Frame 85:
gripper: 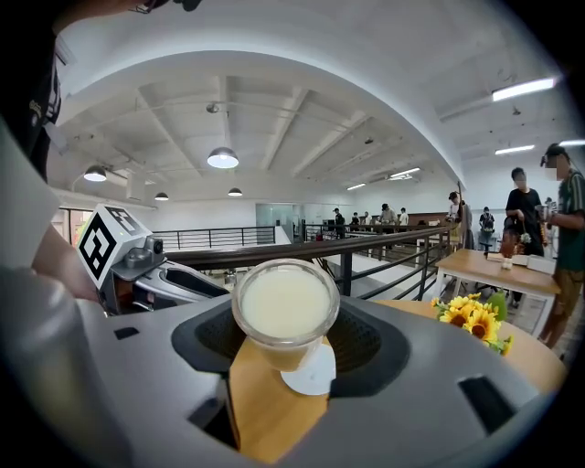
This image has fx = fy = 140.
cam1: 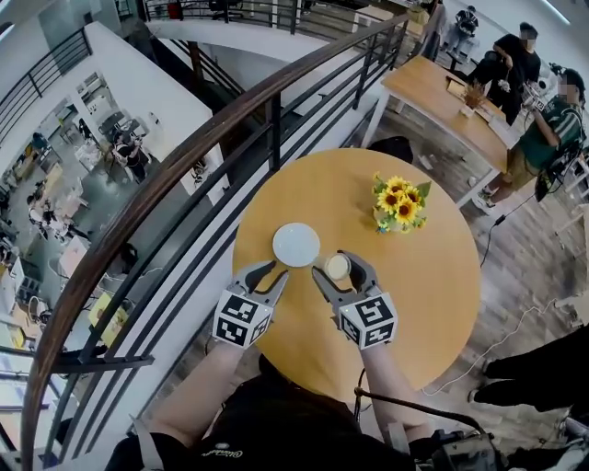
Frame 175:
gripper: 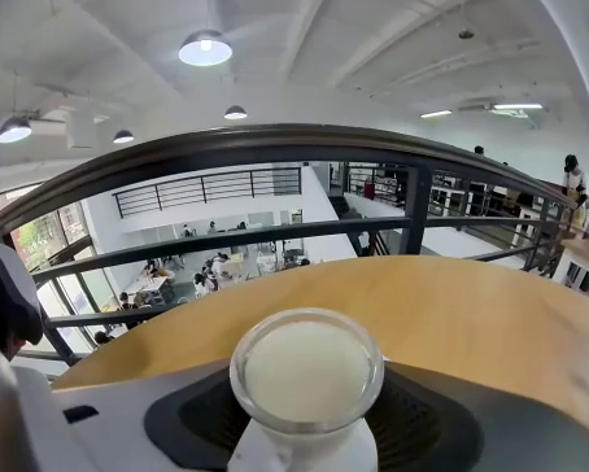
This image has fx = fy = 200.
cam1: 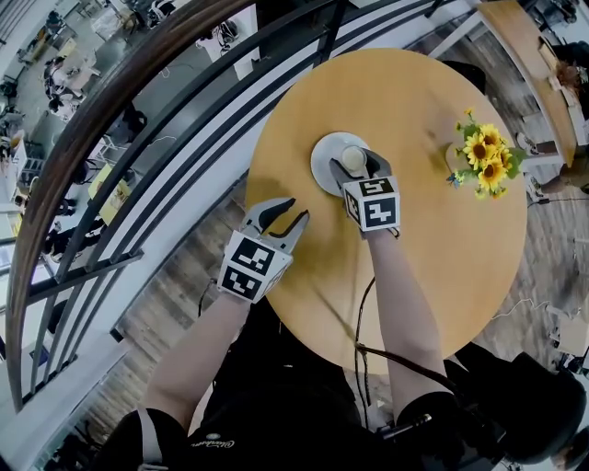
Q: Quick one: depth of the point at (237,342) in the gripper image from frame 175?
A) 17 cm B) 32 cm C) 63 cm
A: A
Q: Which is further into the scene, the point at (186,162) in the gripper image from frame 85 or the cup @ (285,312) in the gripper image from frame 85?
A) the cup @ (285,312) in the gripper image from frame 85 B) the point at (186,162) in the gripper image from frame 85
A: B
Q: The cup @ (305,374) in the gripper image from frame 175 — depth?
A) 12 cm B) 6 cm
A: B
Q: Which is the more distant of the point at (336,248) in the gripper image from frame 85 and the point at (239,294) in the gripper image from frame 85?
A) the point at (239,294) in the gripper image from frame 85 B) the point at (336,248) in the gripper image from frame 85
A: B
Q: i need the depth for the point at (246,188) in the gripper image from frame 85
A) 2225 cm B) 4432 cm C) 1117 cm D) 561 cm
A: D
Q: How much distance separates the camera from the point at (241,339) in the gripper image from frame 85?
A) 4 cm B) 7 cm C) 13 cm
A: B
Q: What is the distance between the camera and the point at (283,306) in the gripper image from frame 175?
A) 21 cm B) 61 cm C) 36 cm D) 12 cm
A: A
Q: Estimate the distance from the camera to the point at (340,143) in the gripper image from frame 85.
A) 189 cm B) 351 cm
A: B
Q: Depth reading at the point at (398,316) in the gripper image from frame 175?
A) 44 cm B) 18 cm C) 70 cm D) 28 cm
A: B
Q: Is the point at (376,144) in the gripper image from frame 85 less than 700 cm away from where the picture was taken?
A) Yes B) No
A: A
